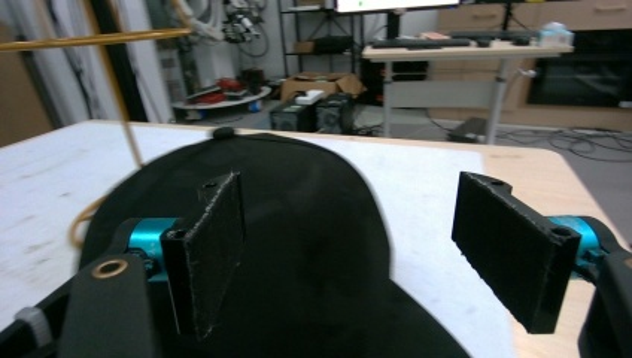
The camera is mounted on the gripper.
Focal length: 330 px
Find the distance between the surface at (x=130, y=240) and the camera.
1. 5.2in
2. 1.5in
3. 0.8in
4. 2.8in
4.

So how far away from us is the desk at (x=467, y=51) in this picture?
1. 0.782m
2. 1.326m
2.

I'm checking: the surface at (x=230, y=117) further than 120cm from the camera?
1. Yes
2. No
1.

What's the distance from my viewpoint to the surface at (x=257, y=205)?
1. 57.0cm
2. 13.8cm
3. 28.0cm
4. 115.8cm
2.

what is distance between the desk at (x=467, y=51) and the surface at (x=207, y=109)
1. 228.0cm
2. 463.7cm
1.

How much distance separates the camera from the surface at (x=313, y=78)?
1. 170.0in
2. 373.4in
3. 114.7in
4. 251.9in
3.

